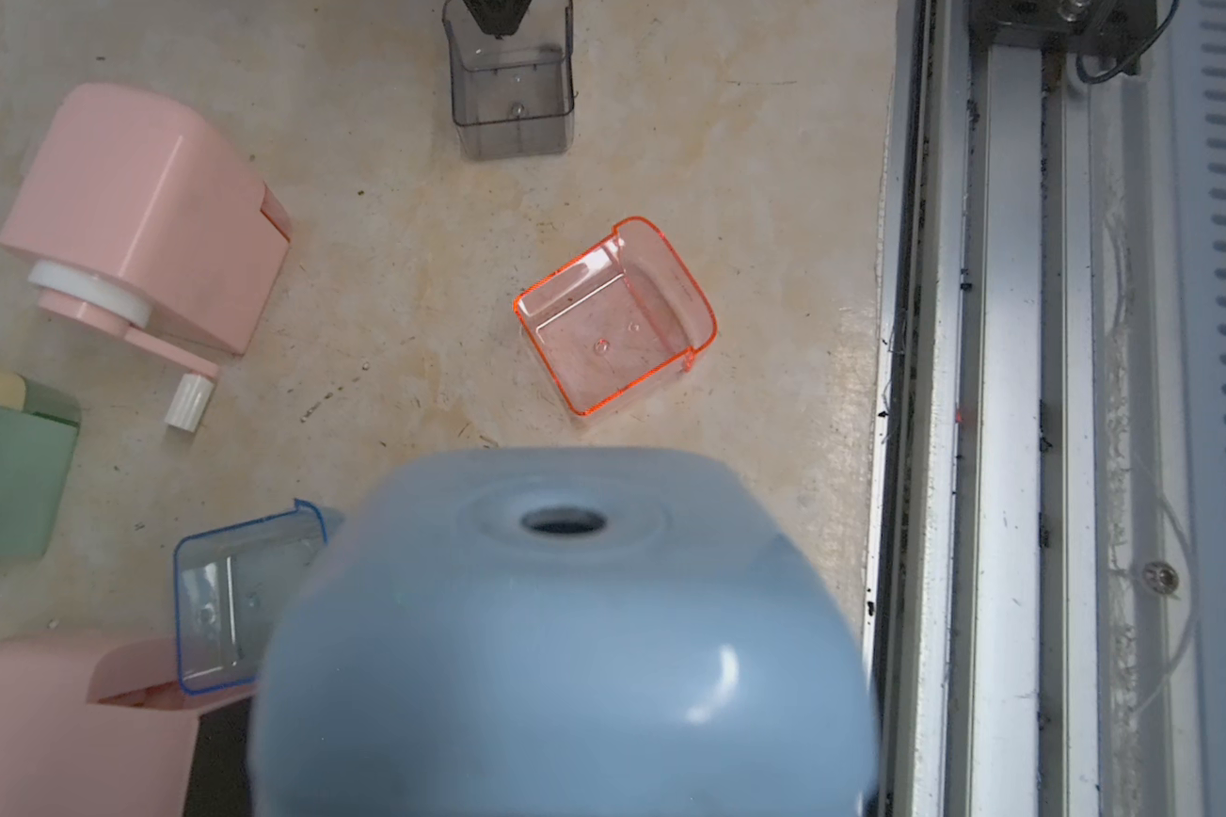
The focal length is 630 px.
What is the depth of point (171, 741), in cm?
17.3
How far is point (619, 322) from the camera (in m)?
0.25
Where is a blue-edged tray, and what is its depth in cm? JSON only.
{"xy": [233, 602], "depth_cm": 23.0}
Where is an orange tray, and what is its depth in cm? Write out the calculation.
Pixel: (613, 312)
Opposite edges: (548, 370), (689, 271)
Size in pixels = √((689 − 548)² + (370 − 271)²) = 172 px
Physical size ≈ 6.8 cm
Depth = focal length × physical size ÷ size in pixels = 630 × 6.8 ÷ 172 = 24.9 cm
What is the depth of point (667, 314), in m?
0.25
